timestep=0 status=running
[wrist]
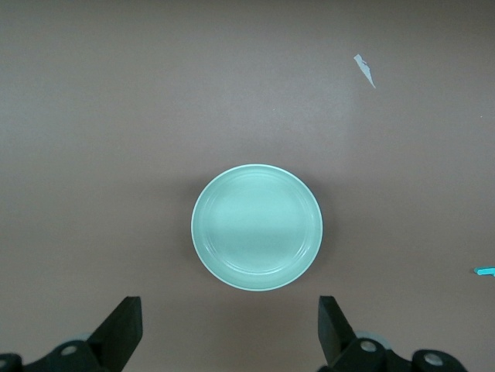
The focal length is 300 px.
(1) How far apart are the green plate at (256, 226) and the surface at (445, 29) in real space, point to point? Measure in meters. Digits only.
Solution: 0.396
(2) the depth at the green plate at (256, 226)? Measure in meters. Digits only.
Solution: 0.477
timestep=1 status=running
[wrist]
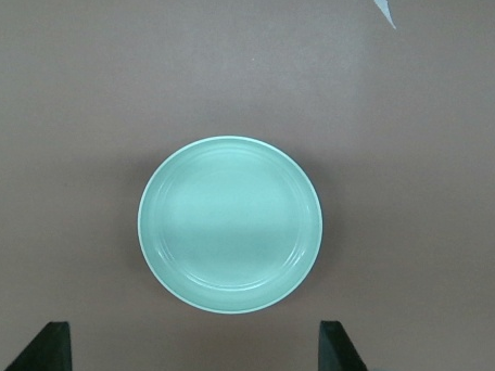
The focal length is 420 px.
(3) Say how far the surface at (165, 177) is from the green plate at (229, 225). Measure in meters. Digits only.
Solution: 0.090
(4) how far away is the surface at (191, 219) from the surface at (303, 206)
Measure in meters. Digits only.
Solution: 0.125
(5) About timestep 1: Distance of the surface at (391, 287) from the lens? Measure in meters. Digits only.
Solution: 0.496
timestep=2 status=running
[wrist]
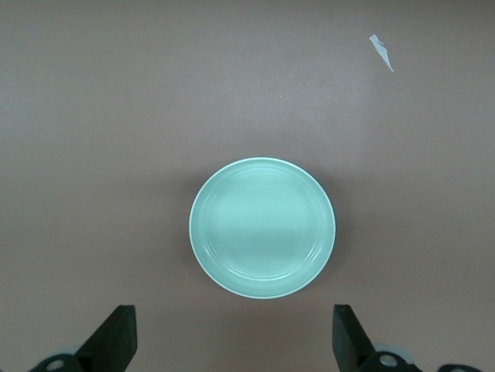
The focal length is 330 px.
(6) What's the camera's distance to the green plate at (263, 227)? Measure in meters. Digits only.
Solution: 0.476
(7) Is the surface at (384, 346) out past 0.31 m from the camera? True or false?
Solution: true
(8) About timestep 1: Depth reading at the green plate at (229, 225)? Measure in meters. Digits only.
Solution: 0.478
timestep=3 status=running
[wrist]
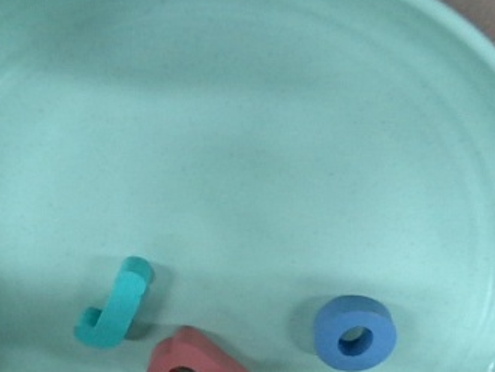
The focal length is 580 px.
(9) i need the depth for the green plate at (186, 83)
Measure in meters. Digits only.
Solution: 0.151
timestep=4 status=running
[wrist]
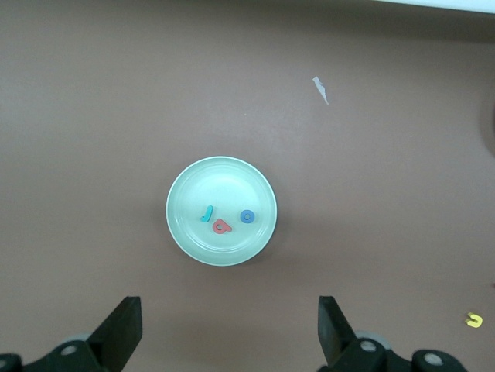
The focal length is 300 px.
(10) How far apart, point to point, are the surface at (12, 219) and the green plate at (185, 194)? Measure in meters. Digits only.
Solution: 0.346
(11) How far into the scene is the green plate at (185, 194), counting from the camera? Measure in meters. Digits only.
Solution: 0.555
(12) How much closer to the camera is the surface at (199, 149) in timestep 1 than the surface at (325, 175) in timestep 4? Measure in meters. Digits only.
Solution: 0.102
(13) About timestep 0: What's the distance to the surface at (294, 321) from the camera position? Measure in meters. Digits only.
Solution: 0.501
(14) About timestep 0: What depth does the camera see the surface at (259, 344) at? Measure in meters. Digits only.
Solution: 0.511
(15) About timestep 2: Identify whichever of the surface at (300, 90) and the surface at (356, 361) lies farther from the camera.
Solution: surface at (300, 90)
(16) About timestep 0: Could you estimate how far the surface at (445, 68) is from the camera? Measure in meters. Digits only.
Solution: 0.430
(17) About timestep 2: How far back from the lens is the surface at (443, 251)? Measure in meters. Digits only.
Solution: 0.464
